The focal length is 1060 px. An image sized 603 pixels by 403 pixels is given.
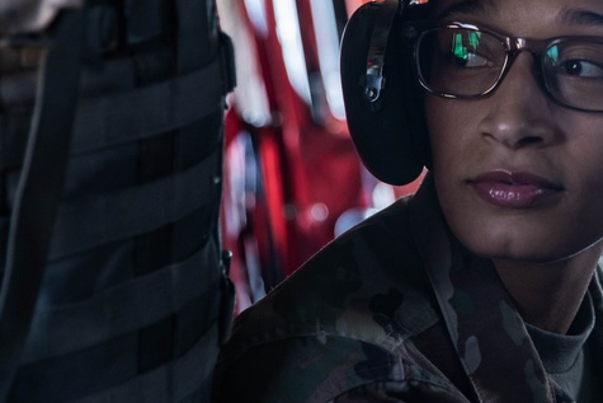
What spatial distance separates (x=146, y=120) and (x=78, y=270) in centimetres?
11

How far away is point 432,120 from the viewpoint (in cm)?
105

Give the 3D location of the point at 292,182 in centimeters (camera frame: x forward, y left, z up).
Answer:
(228, 2, 4)

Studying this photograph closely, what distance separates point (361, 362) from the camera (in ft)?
2.94

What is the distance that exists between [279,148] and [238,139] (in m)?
0.09

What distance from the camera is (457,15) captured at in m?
1.03

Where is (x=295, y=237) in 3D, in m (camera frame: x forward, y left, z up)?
(2.25, 0.01, -0.07)

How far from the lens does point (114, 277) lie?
757 millimetres

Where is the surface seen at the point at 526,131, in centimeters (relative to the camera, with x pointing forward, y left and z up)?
(97, -21, 6)

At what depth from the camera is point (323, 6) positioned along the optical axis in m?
3.08

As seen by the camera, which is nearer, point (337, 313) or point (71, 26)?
point (71, 26)

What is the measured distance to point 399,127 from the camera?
105cm

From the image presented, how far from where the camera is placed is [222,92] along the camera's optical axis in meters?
0.82

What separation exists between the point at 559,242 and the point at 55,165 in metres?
0.50

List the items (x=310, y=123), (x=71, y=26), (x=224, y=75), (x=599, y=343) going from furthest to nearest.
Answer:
(x=310, y=123) → (x=599, y=343) → (x=224, y=75) → (x=71, y=26)

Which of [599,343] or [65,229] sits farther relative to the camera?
[599,343]

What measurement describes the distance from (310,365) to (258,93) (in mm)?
1496

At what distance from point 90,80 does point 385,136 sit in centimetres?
39

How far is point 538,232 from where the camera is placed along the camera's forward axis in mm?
982

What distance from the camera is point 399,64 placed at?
1043 mm

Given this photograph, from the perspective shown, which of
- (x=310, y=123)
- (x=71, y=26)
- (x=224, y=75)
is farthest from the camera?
(x=310, y=123)

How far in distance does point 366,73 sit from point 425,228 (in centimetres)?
16

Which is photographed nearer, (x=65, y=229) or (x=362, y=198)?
(x=65, y=229)
